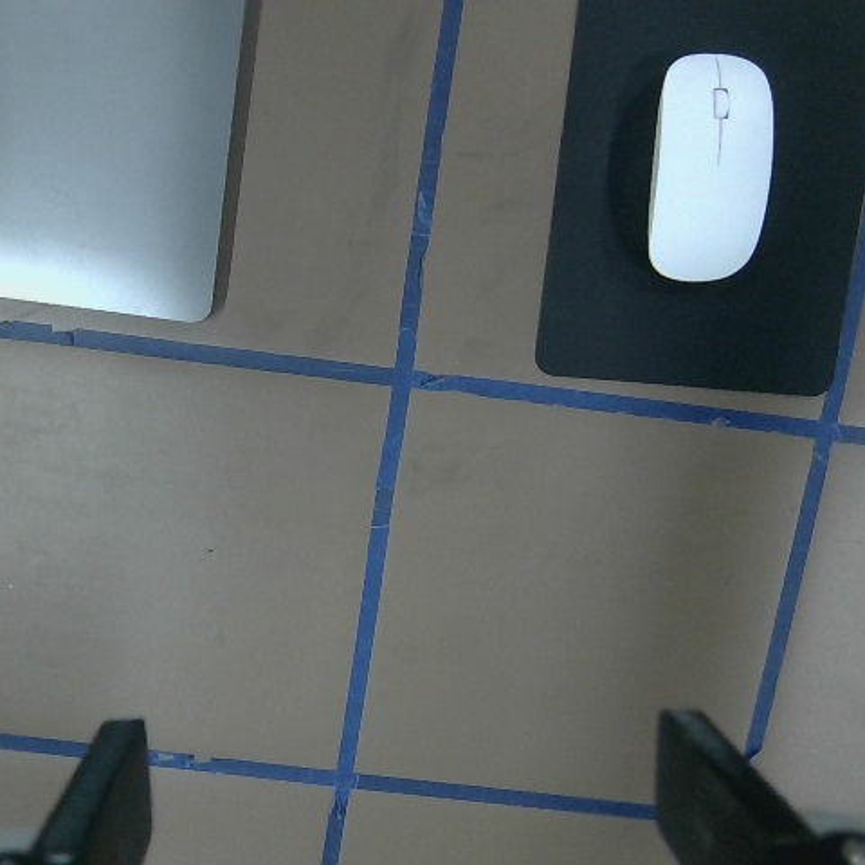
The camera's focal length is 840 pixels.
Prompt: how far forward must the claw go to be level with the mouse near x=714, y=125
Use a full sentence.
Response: Moving straight along its axis, the tool tip reaches the level of the mouse near x=714, y=125 after 279 mm.

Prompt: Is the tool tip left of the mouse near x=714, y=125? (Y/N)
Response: Y

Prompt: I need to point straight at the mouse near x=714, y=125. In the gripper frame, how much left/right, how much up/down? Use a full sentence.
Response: To center the mouse near x=714, y=125 on the tool axis, the gripper moves 176 mm to the right and 181 mm up.

